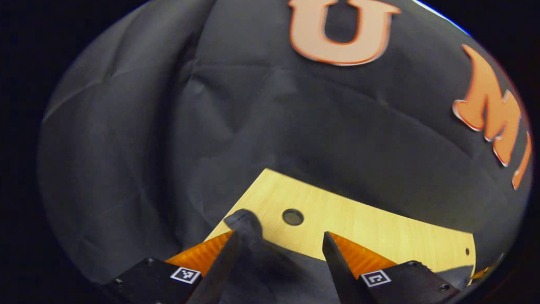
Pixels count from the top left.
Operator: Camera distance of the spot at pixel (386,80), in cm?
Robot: 32.2 centimetres
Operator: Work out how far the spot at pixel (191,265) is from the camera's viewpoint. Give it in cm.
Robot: 7.6 centimetres
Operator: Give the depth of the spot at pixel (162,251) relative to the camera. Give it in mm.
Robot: 551 millimetres
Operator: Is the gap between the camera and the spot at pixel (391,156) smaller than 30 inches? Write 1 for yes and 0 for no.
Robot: 1
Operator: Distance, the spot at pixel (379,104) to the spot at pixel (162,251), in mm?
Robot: 1107 millimetres
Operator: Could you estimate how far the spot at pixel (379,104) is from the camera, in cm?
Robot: 36.3 centimetres
